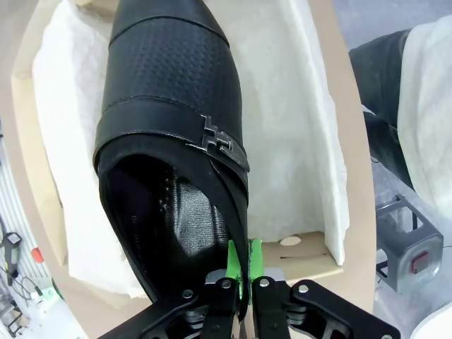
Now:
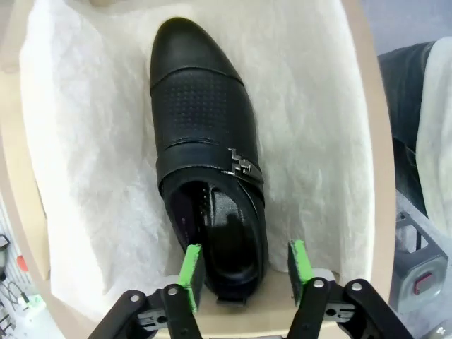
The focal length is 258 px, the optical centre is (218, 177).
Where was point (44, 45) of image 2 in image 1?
[66, 54]
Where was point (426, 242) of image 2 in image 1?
[422, 223]
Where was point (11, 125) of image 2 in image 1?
[28, 125]
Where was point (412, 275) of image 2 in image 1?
[409, 254]
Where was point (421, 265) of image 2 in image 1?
[417, 244]
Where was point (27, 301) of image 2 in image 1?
[41, 295]
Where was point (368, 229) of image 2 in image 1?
[334, 186]
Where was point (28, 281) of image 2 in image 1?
[42, 274]
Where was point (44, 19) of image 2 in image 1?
[64, 32]
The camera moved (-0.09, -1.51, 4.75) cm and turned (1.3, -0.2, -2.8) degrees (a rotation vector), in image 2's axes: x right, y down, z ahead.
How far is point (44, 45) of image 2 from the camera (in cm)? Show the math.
Same point in image 1: (66, 54)
Lens distortion: too large to triangulate
Depth by eye ≈ 14.5 cm
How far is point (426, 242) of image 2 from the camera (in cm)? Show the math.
Same point in image 1: (422, 223)
Lens distortion: too large to triangulate
Depth by eye ≈ 82.9 cm
